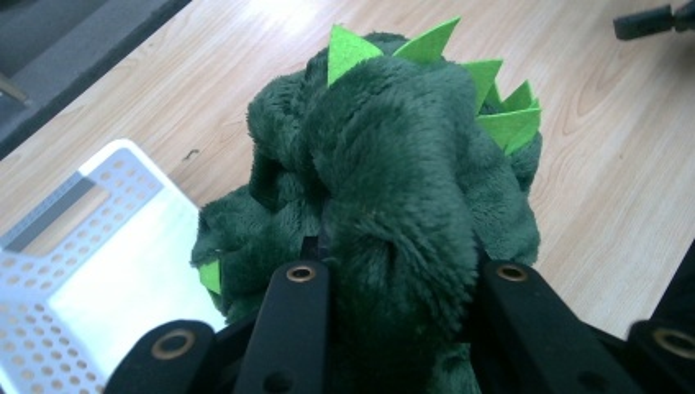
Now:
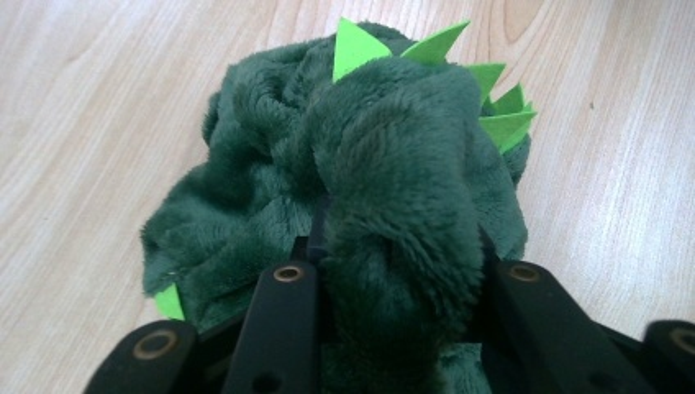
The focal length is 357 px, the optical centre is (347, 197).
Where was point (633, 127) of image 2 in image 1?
[645, 172]
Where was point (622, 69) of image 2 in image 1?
[643, 142]
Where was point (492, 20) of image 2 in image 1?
[571, 102]
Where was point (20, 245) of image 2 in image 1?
hidden
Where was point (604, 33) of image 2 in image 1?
[636, 122]
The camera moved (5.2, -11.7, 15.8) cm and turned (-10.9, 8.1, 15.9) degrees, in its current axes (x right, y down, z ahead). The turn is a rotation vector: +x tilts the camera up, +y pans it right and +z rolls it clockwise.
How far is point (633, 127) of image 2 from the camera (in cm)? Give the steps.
Match in image 1: (645, 172)
Lens distortion: small
Without the rotation = (645, 172) rotated by (10.9, -8.1, -15.9) degrees = (555, 37)
Disparity in y = 37 - 127 = -90 px
Pixels from centre = 37 - 197 = -160 px
Depth = (focal length * move down - pixels from centre * move ahead) / disparity = (357 * (-11.7) - (-160) * 15.8) / (-90) = (-4176.9 - (-2528)) / (-90) = -1648.9 / (-90) = 18.3 cm
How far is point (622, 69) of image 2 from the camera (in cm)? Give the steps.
Match in image 1: (643, 142)
Lens distortion: small
Without the rotation = (643, 142) rotated by (10.9, -8.1, -15.9) degrees = (549, 8)
Disparity in x = 549 - 622 = -73 px
Pixels from centre = 549 - 347 = 202 px
Depth = (focal length * move right - pixels from centre * move ahead) / disparity = (357 * 5.2 - 202 * 15.8) / (-73) = (1856.4 - 3191.6) / (-73) = -1335.2 / (-73) = 18.3 cm
